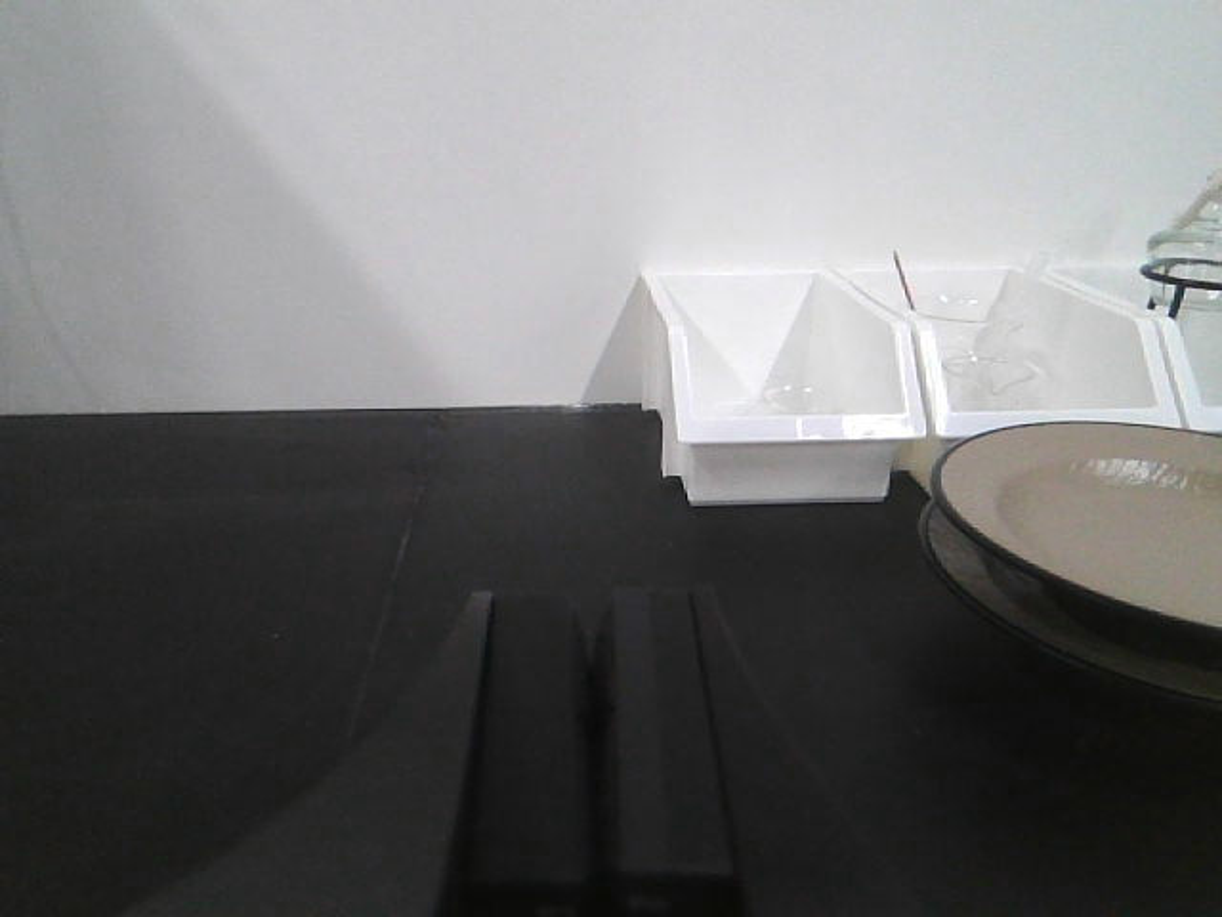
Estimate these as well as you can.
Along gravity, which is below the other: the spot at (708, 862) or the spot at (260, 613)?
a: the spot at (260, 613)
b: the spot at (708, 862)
a

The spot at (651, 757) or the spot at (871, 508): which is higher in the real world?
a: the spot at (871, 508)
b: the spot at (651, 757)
b

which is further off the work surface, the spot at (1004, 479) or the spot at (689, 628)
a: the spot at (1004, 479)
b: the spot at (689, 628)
b

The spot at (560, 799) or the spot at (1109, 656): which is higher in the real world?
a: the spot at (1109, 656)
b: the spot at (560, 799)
b

